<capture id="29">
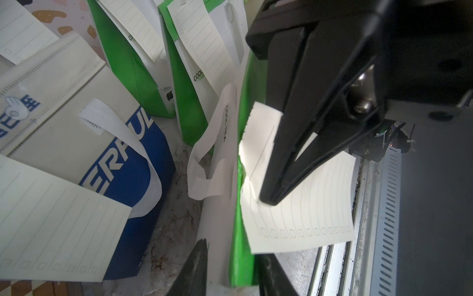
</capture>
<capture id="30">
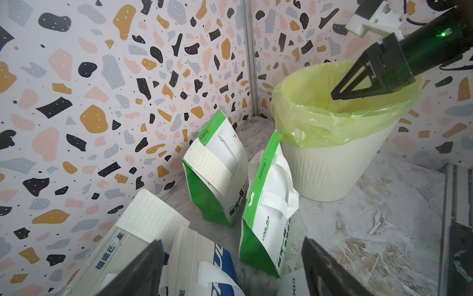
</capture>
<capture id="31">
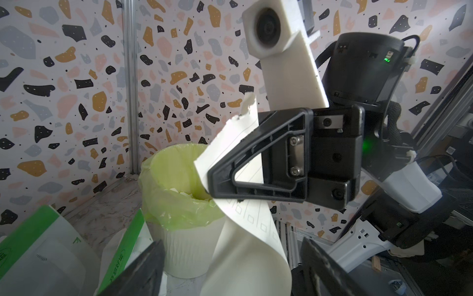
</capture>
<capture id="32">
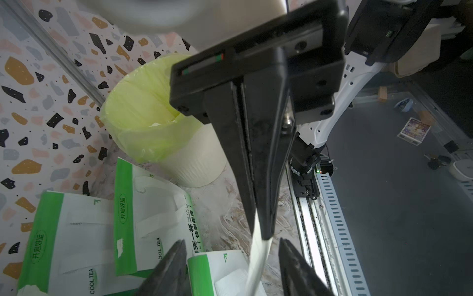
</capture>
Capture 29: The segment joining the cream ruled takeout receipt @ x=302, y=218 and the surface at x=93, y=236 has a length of 0.19 metres.
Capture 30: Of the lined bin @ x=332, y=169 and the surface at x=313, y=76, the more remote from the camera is the surface at x=313, y=76.
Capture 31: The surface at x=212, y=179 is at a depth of 0.09 metres.
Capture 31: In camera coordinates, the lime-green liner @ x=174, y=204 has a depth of 0.33 metres.
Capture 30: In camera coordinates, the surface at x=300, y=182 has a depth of 0.47 metres.
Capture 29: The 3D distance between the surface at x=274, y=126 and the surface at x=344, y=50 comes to 0.04 metres.
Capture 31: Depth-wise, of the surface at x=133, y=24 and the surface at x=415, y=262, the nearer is the surface at x=133, y=24.
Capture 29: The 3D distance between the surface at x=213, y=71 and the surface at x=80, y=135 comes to 0.18 metres.
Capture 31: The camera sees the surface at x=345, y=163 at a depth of 0.11 metres.
